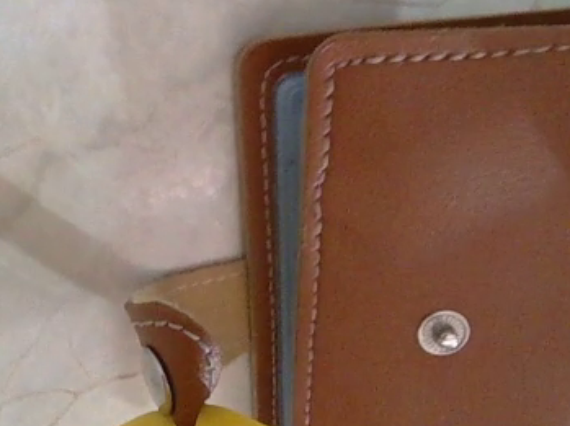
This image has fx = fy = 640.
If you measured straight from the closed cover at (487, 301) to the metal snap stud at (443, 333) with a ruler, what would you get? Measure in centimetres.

0.9 cm

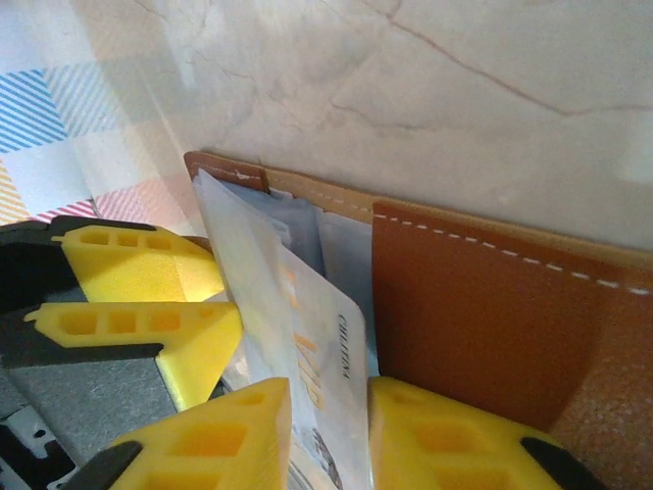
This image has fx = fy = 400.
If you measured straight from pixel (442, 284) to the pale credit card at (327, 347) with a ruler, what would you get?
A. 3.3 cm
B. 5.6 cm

A.

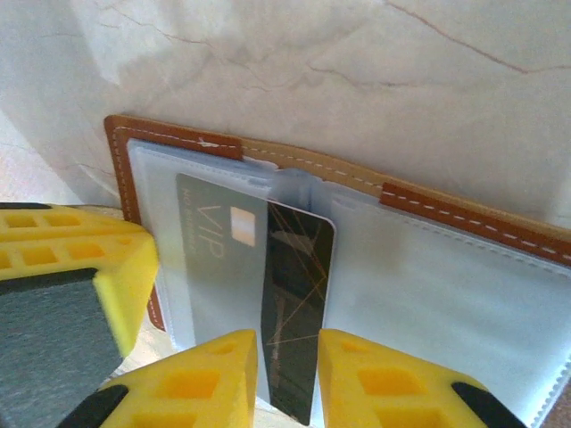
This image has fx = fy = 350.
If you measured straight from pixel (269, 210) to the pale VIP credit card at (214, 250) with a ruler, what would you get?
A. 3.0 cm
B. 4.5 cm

A.

